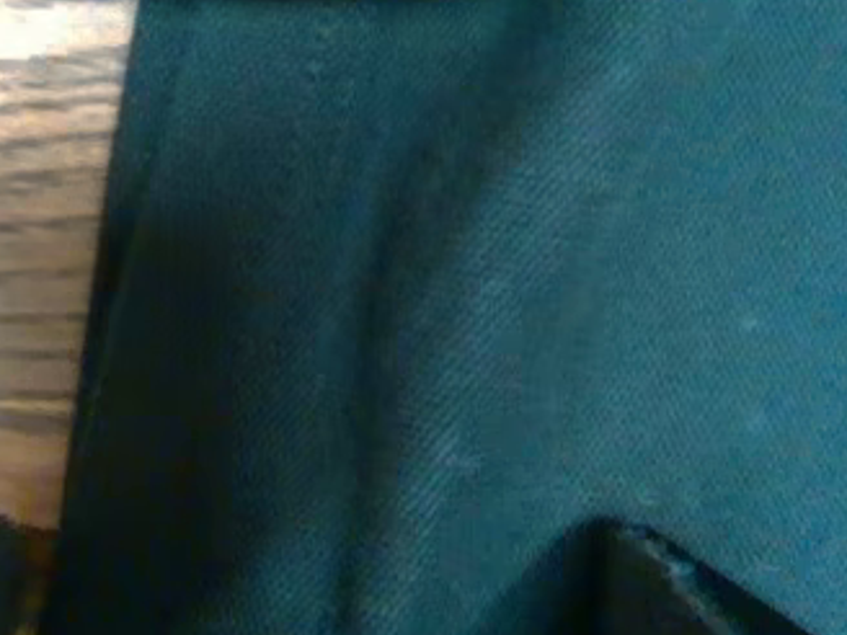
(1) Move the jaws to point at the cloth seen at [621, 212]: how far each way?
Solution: right by 33 mm; up by 38 mm
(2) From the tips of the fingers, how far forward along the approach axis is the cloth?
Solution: 11 mm
